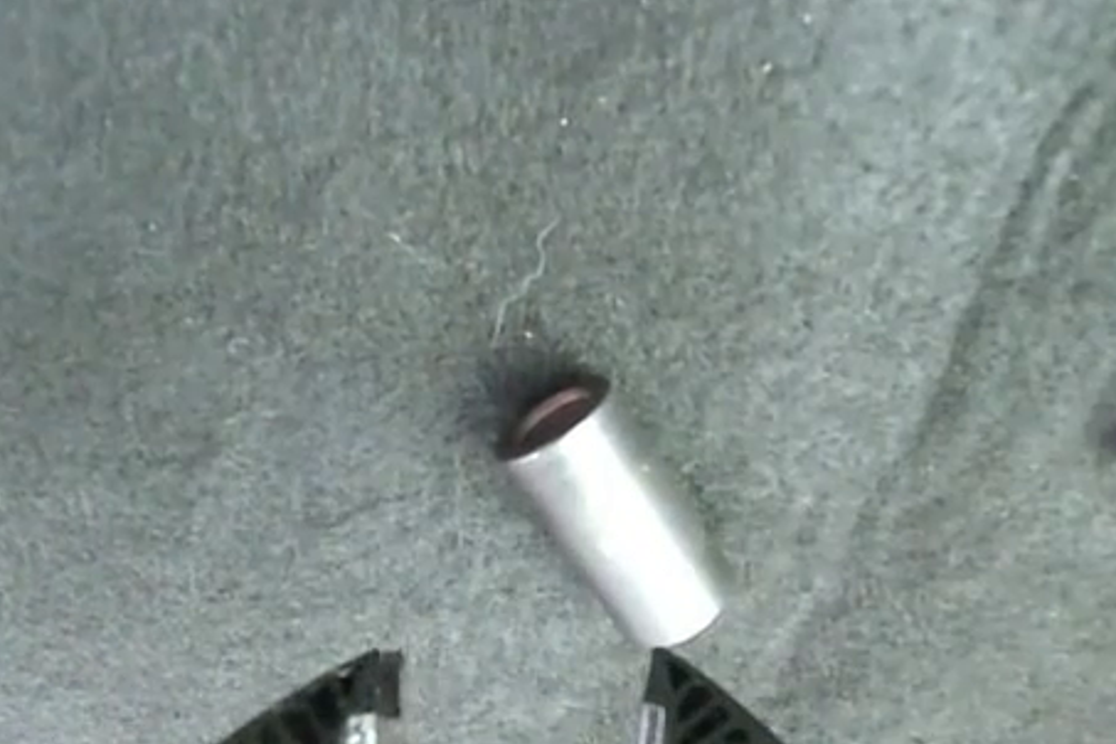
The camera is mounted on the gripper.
> Tell me the distance from the camera to the bare sleeve at pixel (614, 513). (in centimetres) No need to be exact. Spell it out.
Fifteen centimetres
> how long is the thing, the bare sleeve at pixel (614, 513)
(in centimetres) No need to be exact. Spell it out.
Four centimetres
